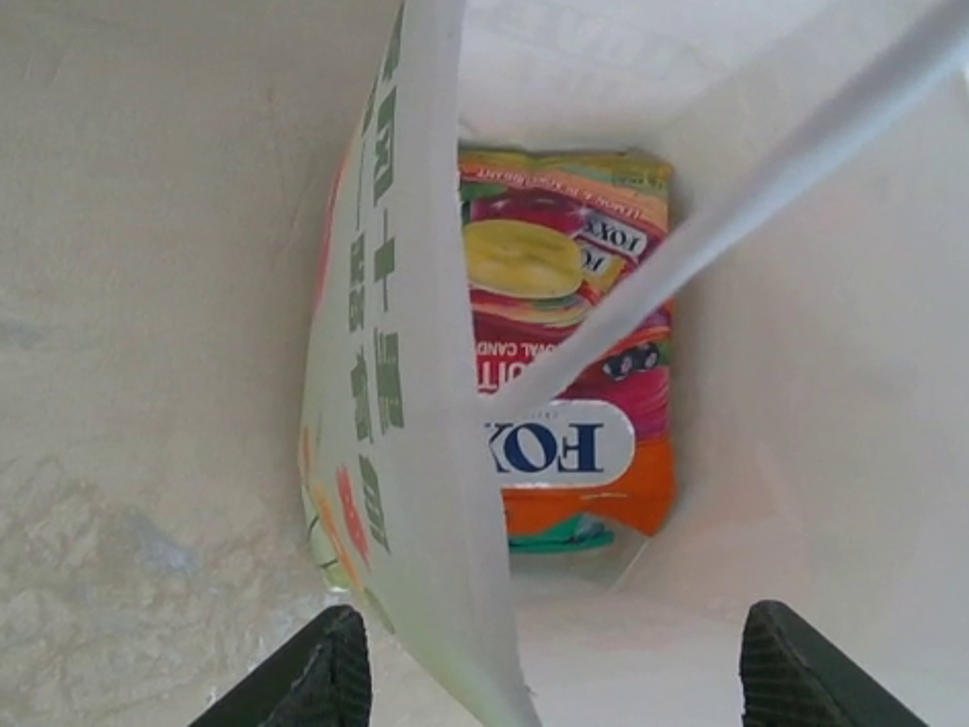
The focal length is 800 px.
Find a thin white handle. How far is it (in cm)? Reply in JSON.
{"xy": [820, 126], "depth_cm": 25.2}
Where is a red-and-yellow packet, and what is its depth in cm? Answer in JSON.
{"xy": [618, 419], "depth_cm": 31.5}
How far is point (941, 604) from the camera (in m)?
0.203
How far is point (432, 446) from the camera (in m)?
0.104
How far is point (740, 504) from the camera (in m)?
0.298
